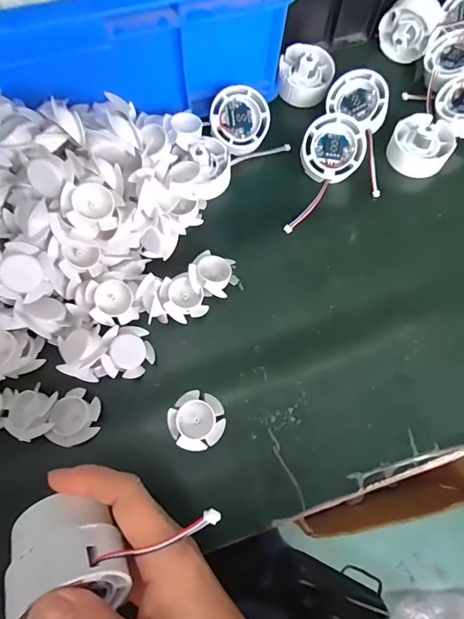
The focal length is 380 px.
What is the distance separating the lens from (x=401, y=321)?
1.035 ft

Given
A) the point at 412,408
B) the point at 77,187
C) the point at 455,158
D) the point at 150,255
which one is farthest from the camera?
the point at 455,158

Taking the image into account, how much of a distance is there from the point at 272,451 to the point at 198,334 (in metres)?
0.107

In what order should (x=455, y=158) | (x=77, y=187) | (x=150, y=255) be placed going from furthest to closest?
(x=455, y=158) > (x=150, y=255) > (x=77, y=187)

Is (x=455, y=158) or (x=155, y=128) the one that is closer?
(x=155, y=128)

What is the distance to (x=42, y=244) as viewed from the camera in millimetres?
267

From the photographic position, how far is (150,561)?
185 millimetres

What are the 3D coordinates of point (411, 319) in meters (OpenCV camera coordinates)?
(0.148, 0.008, 0.315)

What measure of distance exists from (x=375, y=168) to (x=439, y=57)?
0.476ft

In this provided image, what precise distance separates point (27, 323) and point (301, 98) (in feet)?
1.075

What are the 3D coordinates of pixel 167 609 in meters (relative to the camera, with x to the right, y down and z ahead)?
(-0.031, 0.142, 0.181)

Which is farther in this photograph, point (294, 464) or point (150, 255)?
point (150, 255)

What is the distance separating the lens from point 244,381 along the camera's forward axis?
29.7cm

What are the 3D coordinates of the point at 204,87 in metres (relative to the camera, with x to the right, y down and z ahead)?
(-0.025, -0.203, 0.348)

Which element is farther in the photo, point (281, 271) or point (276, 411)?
point (281, 271)

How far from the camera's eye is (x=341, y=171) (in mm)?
341

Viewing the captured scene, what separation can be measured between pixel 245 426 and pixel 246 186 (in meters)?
0.217

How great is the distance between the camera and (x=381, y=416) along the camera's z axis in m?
0.290

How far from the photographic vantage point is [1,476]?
298 mm

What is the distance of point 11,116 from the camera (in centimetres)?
28.6

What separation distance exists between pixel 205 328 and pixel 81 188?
0.455 feet

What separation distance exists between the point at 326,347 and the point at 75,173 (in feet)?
0.750

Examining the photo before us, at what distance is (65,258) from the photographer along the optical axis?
272 mm
